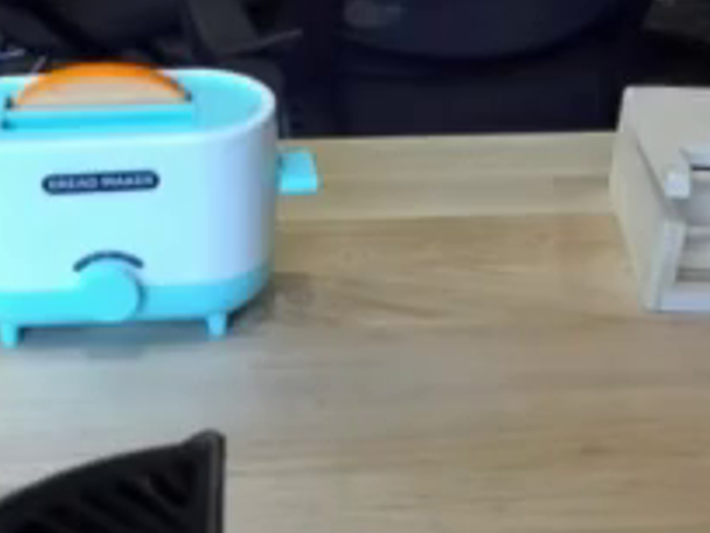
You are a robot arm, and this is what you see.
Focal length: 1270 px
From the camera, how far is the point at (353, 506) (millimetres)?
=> It's roughly 404 millimetres from the lens.
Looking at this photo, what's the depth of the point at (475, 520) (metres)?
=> Close to 0.402 metres.
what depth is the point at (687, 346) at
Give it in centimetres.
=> Roughly 47.9 centimetres.
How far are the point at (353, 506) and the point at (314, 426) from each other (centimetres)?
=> approx 4.0 centimetres
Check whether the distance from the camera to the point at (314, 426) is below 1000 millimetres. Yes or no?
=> Yes.
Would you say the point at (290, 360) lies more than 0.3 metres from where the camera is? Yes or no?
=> Yes.
